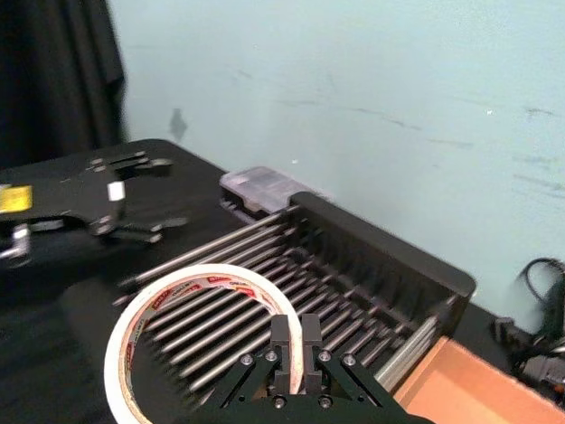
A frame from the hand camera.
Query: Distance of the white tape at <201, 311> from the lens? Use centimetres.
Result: Maybe 35.8 centimetres.
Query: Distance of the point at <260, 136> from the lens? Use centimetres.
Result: Maybe 60.3 centimetres.
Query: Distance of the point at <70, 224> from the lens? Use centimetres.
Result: Maybe 30.5 centimetres.
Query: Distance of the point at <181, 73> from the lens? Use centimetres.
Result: Maybe 72.7 centimetres.
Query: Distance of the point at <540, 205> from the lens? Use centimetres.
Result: Maybe 32.8 centimetres.
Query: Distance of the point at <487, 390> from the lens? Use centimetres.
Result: Maybe 29.8 centimetres.
